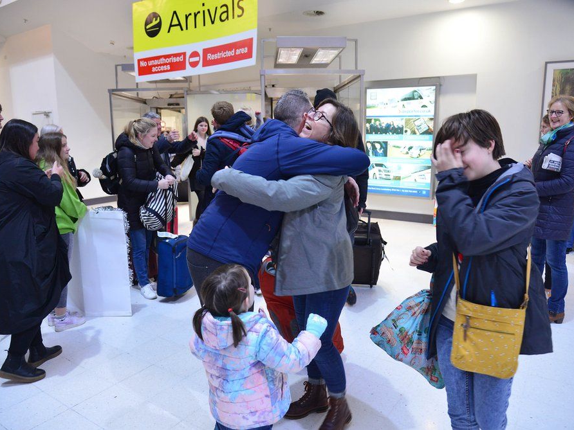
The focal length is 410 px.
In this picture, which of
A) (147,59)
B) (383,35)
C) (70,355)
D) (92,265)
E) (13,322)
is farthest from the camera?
(383,35)

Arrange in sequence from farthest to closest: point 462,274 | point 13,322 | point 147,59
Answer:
point 147,59, point 13,322, point 462,274

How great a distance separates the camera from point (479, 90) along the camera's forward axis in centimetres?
605

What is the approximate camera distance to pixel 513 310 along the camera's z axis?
1.21 m

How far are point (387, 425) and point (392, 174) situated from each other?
17.7 feet

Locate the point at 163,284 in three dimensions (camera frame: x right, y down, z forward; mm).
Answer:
(-1089, 614, 3585)

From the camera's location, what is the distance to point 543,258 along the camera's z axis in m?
3.24

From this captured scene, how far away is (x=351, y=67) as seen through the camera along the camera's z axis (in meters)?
7.11

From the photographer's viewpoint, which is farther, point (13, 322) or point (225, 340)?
point (13, 322)

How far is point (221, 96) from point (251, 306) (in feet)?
19.2

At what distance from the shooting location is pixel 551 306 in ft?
10.6

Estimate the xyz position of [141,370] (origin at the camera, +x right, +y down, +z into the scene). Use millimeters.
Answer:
(-919, 986, 2568)

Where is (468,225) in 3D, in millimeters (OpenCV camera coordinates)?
(525, 32, 1182)

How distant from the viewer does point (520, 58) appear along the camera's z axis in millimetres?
5736

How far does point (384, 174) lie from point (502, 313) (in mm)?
6012

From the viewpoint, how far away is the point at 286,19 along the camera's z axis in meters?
6.57

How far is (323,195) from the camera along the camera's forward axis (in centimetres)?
153

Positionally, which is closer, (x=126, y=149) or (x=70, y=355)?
(x=70, y=355)

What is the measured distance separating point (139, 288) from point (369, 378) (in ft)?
8.10

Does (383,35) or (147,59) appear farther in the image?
(383,35)

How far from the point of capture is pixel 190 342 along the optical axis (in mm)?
1464

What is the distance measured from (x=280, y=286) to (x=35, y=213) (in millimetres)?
1638

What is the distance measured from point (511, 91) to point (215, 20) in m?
4.49
